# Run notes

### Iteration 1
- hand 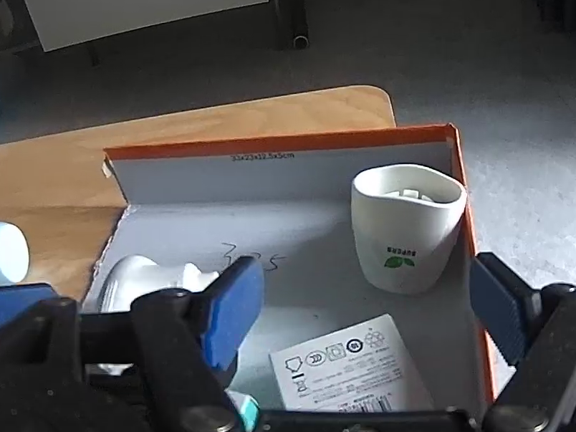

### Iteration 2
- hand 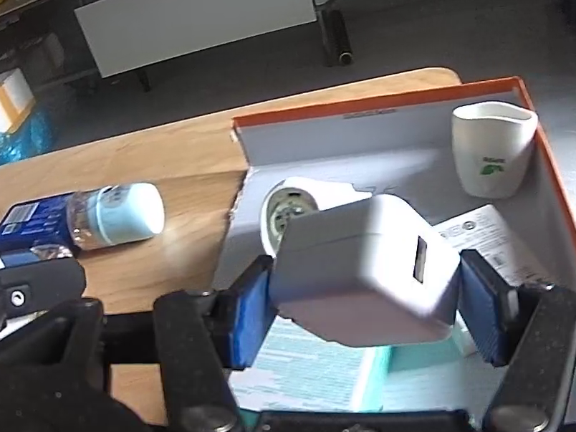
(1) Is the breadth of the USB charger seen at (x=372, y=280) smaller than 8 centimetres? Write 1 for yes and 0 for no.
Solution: 1
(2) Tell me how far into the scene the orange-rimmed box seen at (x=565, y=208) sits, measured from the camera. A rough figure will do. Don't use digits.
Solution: Twenty-six centimetres.
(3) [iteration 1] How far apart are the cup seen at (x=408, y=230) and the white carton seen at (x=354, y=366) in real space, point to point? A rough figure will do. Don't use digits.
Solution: Six centimetres.
